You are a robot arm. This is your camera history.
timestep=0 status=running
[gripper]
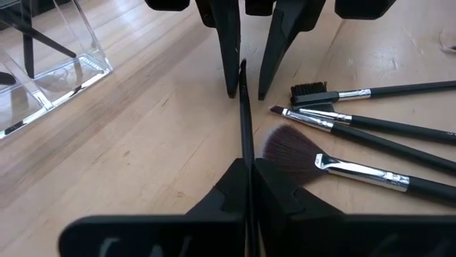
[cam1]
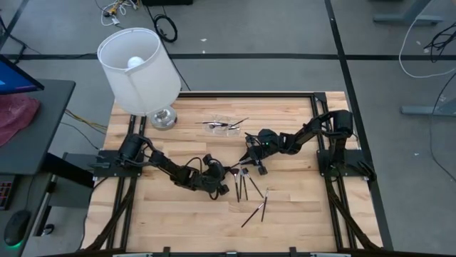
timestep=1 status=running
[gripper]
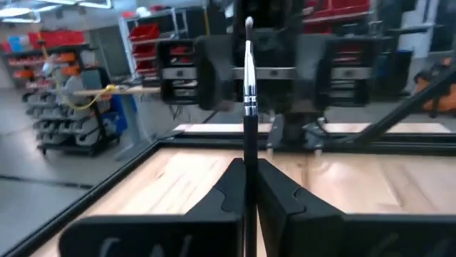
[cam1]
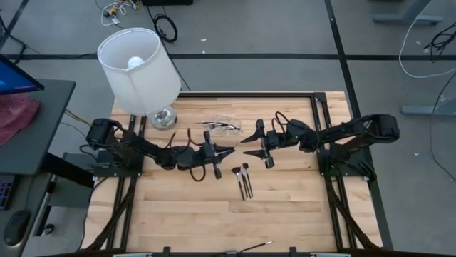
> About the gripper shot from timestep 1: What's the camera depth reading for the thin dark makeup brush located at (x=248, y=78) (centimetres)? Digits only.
9.9
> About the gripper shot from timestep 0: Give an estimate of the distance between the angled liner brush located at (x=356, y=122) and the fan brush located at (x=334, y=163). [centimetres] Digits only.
3.5
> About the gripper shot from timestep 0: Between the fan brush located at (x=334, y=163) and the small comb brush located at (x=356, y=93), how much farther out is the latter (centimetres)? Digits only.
3.3
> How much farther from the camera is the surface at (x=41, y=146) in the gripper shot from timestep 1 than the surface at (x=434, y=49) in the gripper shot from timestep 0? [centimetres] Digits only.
269.5
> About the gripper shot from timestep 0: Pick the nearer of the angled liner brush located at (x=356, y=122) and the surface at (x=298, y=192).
surface at (x=298, y=192)
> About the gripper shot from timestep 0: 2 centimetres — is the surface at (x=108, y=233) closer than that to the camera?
nope
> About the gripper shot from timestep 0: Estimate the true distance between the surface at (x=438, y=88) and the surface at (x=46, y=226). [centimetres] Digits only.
23.3
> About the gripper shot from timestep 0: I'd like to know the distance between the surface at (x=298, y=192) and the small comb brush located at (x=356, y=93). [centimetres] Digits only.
10.7
